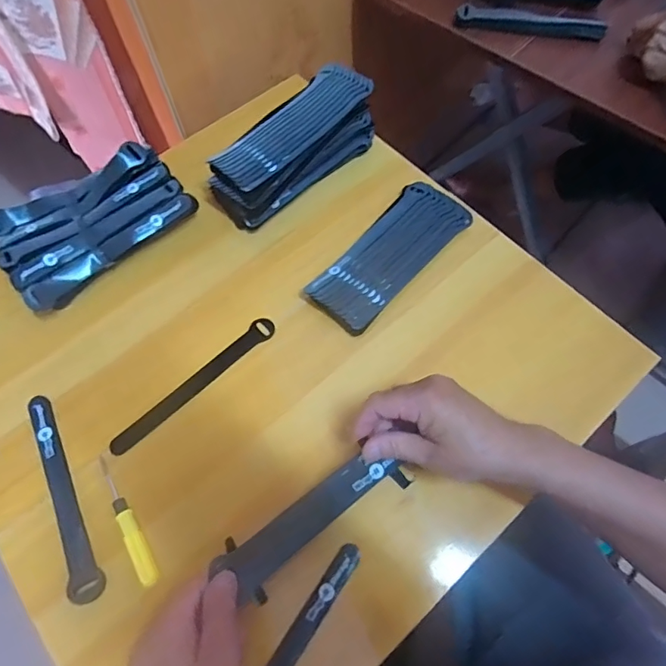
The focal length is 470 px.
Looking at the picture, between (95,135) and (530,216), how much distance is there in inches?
30.33

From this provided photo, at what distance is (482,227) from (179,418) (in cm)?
38.9

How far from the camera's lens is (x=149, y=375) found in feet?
1.614

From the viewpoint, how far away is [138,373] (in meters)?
0.492

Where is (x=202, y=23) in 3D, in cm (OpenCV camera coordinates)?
(-16.5, -39.1, 59.6)

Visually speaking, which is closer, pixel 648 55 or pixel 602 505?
pixel 602 505

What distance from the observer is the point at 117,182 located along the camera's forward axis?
0.530 meters

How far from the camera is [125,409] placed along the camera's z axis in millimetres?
476

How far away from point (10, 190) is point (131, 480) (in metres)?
1.611

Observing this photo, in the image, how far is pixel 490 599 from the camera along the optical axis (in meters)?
0.522

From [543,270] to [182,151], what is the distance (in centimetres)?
48.1

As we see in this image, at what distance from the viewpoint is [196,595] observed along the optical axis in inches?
14.30

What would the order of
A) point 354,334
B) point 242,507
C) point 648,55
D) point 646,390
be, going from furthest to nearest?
point 646,390, point 648,55, point 354,334, point 242,507

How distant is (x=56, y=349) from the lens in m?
0.498

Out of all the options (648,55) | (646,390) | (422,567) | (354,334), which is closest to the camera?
(354,334)

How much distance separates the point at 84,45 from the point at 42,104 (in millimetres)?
140

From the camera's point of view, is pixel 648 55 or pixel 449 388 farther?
pixel 648 55

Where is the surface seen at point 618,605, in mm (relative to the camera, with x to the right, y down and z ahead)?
(311, 296, 513)

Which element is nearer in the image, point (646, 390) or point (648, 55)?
point (648, 55)

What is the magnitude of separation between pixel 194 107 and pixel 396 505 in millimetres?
680

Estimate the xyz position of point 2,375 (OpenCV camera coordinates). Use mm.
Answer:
(-335, 43, 478)

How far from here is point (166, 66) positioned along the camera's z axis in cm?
58.9

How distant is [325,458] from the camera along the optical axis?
45.5cm
